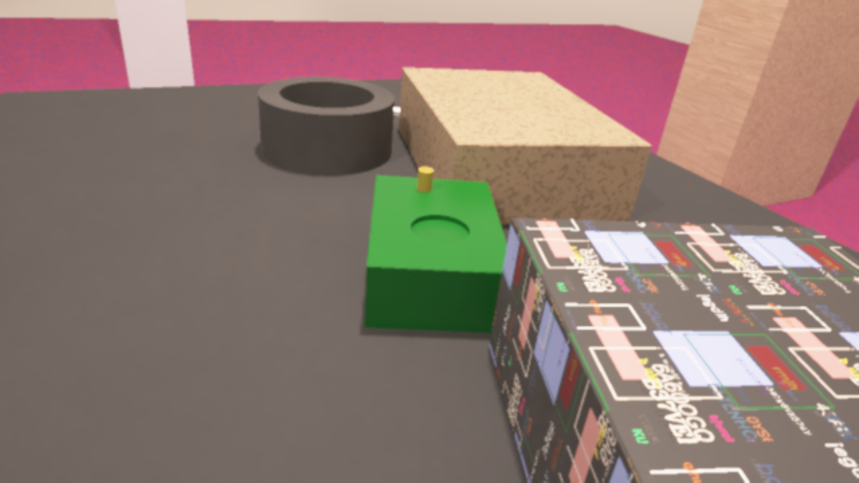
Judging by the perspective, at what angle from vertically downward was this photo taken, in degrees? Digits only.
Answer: 60
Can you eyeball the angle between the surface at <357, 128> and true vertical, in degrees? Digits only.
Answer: 0
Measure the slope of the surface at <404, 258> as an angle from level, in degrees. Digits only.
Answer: 0
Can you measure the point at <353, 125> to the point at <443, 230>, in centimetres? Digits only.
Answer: 15.7
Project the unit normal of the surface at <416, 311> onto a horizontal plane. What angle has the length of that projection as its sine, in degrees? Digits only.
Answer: 90
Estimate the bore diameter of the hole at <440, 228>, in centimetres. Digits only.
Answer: 3.2
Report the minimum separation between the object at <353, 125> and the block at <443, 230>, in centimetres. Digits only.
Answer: 8.5
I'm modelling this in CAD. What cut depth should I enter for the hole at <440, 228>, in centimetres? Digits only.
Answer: 0.3
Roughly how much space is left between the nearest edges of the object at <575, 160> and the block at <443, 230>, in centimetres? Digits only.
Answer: 0.5
